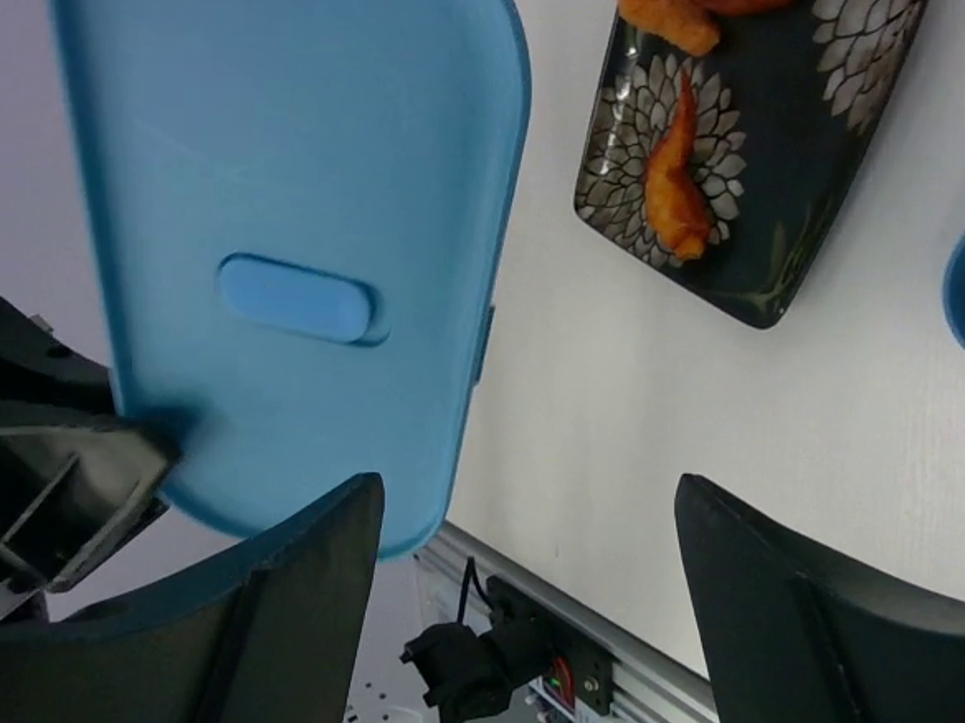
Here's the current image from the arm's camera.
Prompt: Toward which side of the picture must the blue lid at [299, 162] be pushed to come into line with the gripper?
(A) left
(B) right
Response: (B) right

Prompt: Which way — right or left — should the gripper move to line up with the black flower-patterned plate at [795, 86]?
(A) left
(B) right
Response: (B) right

Prompt: The blue lid is staying where it is; to get the black flower-patterned plate at [795, 86] there, must it go farther from the camera or closer to it?
(A) closer
(B) farther
Response: (A) closer

